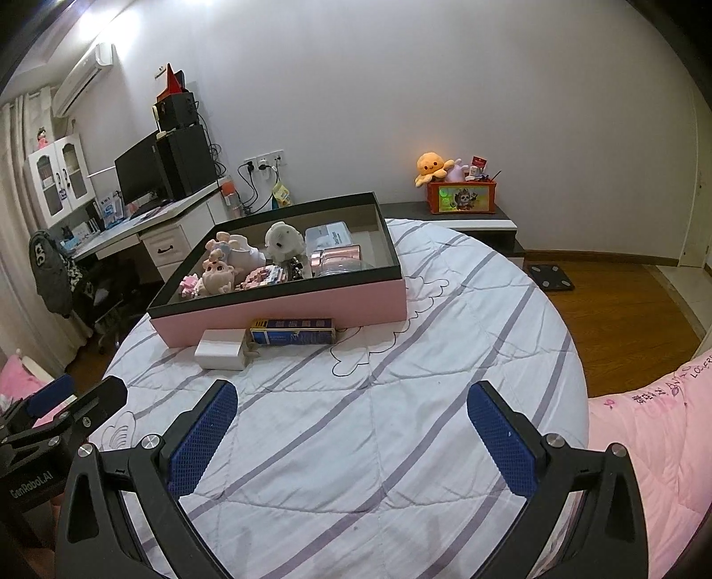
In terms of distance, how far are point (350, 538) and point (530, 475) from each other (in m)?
0.118

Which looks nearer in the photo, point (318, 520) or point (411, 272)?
point (318, 520)

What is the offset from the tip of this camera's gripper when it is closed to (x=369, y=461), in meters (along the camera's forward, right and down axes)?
(0.028, 0.011, 0.064)

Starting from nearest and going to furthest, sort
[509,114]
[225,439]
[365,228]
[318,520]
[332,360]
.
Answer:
1. [318,520]
2. [225,439]
3. [332,360]
4. [365,228]
5. [509,114]

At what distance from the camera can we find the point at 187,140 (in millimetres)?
1029

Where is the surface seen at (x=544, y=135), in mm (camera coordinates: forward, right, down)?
(1009, 1065, -939)

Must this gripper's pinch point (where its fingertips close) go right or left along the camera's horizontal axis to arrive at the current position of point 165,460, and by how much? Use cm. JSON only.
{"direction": "left", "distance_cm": 5.4}

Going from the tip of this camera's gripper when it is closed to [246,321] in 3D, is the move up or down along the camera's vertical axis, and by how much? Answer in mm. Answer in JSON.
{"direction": "up", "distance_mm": 21}

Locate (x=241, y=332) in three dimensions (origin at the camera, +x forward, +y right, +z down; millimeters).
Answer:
(255, -107, 26)

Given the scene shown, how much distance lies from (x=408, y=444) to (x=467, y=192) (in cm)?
124.9

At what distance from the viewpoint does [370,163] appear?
4.247 feet

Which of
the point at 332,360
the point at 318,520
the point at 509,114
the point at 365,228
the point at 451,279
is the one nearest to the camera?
the point at 318,520

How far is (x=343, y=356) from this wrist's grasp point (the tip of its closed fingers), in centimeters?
10.7

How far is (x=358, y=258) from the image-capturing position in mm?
269

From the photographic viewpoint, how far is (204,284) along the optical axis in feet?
0.969

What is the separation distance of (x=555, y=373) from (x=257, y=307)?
0.268 metres

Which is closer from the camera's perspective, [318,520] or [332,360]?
[318,520]

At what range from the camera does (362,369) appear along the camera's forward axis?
0.220 m

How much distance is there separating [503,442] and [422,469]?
91 mm

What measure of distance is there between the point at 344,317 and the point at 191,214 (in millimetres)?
1217

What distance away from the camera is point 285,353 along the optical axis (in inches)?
9.80

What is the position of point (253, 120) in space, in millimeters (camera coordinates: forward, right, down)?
(1165, -522, -1001)

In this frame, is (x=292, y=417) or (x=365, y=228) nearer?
(x=292, y=417)

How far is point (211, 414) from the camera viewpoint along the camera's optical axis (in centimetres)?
8.5

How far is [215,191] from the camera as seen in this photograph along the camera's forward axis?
1.283 meters

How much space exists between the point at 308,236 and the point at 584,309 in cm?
151.8

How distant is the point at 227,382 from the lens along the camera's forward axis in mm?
101
